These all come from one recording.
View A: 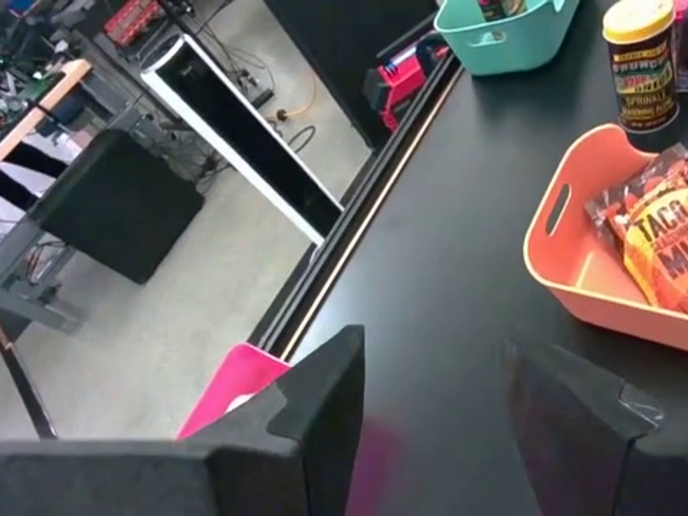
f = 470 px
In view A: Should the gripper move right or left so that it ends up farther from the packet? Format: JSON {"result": "left"}
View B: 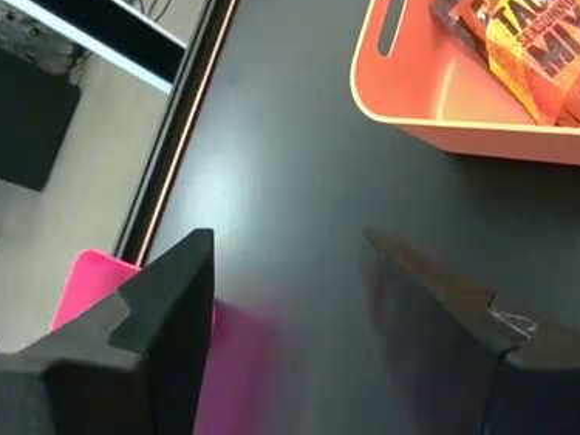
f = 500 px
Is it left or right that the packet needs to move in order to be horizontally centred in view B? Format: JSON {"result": "left"}
